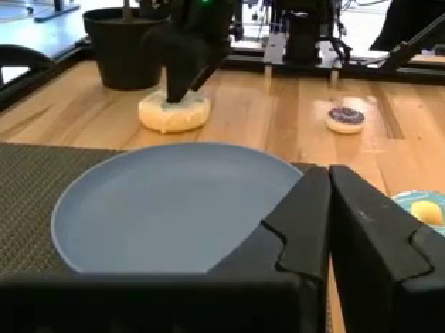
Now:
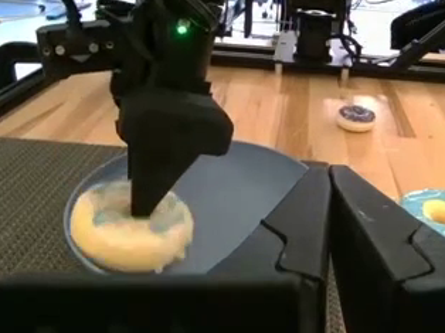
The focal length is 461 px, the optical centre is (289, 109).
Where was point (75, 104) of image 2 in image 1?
[63, 108]
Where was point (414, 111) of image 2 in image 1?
[403, 112]
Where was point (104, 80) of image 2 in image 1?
[92, 84]
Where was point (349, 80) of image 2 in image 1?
[338, 81]
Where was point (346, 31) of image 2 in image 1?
[336, 33]
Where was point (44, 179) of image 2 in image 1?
[31, 183]
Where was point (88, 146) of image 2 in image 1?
[76, 150]
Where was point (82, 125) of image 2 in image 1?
[70, 129]
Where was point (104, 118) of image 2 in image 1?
[91, 122]
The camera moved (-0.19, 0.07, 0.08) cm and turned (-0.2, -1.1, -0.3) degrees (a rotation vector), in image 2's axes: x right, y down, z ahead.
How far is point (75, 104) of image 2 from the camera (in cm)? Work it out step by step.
Match in image 1: (63, 108)
Lens distortion: small
Without the rotation = (63, 108) rotated by (0.2, 1.1, 0.3) degrees = (74, 105)
Parallax in x = 74 - 75 = -1 px, too small to triangulate
Depth by eye: about 57.5 cm
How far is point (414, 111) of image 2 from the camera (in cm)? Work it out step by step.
Match in image 1: (403, 112)
Lens distortion: small
Without the rotation = (403, 112) rotated by (0.2, 1.1, 0.3) degrees = (412, 111)
Parallax in x = 412 - 414 = -2 px, too small to triangulate
Depth by eye: about 63.3 cm
